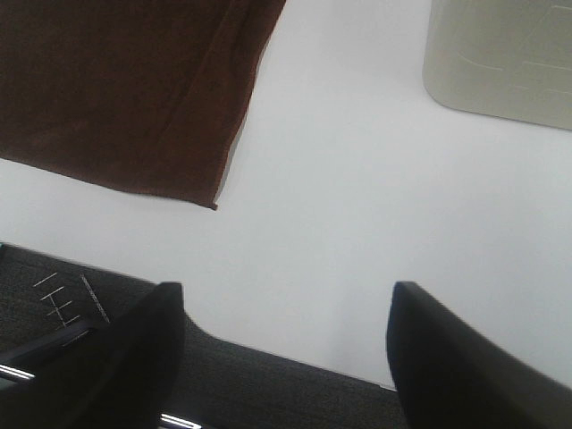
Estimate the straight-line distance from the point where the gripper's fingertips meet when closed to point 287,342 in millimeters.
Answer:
215

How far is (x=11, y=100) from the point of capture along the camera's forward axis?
0.388 meters

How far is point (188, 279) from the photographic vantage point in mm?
338

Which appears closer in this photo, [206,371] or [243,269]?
[243,269]

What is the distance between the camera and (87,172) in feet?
1.196

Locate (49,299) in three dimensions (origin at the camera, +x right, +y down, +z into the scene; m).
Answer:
(-0.581, 0.247, 1.109)

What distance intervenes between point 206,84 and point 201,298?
182 millimetres

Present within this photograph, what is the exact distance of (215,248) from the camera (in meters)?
0.346

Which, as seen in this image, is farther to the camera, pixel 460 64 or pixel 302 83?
pixel 302 83

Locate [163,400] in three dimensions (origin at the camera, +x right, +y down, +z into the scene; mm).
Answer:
(-28, 46, 103)

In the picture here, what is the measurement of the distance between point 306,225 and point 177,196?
0.345ft

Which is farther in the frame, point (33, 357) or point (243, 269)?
point (33, 357)

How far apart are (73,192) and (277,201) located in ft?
0.536

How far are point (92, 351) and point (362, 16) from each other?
0.405 m

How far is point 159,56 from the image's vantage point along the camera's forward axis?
1.315ft

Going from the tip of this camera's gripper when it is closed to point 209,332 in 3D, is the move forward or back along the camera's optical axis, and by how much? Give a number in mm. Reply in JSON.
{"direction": "forward", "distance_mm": 206}

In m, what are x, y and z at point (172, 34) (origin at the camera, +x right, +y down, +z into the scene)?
(-0.103, -0.150, 0.409)

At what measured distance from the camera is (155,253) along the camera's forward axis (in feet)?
1.132

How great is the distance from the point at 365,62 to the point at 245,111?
0.386ft

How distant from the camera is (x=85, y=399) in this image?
6.7 centimetres

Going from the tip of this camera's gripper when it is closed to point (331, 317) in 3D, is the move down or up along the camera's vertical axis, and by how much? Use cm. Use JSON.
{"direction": "down", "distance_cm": 5.6}

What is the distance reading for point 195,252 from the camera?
34.5cm

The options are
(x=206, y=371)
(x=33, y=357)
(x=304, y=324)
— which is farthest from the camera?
(x=206, y=371)

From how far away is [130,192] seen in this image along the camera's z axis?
359 mm

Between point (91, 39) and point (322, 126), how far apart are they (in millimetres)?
224

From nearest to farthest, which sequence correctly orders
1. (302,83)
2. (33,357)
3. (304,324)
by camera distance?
(304,324)
(302,83)
(33,357)

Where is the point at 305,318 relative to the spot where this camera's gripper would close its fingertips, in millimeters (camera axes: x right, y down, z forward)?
(14, 56, 208)
